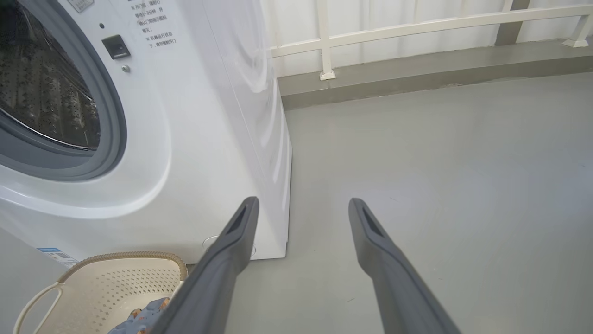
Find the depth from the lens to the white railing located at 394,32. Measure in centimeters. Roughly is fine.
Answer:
92 centimeters
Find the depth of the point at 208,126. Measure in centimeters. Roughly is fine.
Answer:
28 centimeters
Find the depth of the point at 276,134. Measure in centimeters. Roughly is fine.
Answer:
54 centimeters
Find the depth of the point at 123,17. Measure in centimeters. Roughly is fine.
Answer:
20 centimeters
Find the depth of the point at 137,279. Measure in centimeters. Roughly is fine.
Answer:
47 centimeters
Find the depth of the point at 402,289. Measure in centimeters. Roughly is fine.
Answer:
6 centimeters
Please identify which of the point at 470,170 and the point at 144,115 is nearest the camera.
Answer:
The point at 144,115
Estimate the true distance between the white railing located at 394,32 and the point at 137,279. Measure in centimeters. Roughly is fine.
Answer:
118 centimeters
